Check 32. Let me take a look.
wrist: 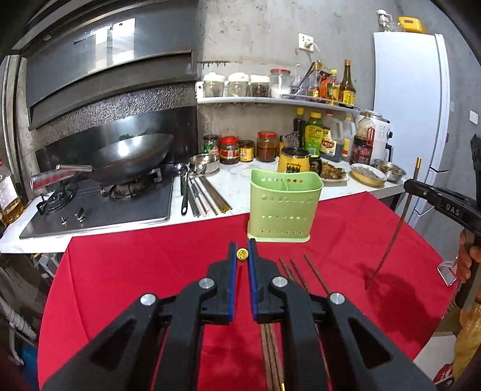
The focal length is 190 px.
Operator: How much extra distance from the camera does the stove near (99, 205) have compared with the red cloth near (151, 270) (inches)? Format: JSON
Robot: {"result_in": 7.0}
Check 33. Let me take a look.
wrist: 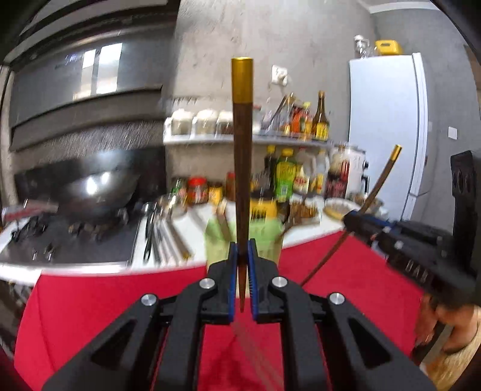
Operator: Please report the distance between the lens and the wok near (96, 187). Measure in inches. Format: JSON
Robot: {"result_in": 21.8}
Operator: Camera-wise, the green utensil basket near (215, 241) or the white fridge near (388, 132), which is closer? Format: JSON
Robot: {"result": "green utensil basket"}
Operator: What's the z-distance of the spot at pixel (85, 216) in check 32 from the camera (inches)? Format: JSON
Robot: {"result_in": 17.0}
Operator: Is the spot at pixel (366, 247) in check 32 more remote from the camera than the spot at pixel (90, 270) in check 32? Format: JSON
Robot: {"result": true}
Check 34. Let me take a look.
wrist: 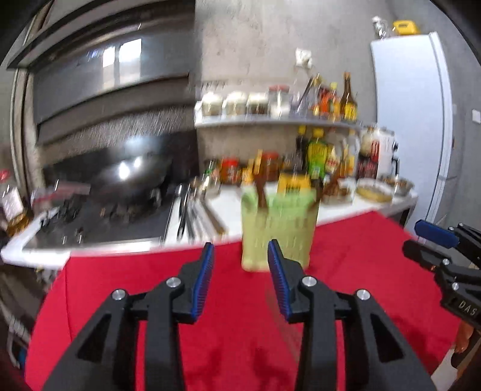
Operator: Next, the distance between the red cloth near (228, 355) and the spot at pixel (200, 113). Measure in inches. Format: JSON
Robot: {"result_in": 27.9}
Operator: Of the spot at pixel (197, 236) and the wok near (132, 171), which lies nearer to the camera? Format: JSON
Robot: {"result": "spot at pixel (197, 236)"}
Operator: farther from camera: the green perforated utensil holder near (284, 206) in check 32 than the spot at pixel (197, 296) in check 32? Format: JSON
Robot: {"result": true}
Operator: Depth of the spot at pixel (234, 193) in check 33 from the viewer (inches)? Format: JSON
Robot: {"result_in": 31.3}
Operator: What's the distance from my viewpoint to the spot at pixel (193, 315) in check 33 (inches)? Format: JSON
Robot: {"result_in": 2.4}
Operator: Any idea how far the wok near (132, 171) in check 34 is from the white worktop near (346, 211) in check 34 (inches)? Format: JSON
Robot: {"result_in": 31.6}
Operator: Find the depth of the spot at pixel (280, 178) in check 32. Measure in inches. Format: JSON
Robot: {"result_in": 15.7}
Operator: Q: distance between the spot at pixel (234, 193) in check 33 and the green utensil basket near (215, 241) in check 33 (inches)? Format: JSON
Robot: {"result_in": 20.0}
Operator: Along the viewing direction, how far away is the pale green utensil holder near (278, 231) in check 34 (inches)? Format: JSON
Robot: {"result_in": 12.4}
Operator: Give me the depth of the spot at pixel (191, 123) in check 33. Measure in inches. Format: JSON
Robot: {"result_in": 24.5}
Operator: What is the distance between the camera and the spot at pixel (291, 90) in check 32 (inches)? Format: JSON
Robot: {"result_in": 25.8}
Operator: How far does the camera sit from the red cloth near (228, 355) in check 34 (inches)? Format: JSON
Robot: {"result_in": 7.6}
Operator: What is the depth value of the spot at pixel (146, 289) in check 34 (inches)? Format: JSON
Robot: {"result_in": 11.7}
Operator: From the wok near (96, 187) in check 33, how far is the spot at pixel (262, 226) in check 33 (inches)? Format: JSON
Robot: {"result_in": 24.9}
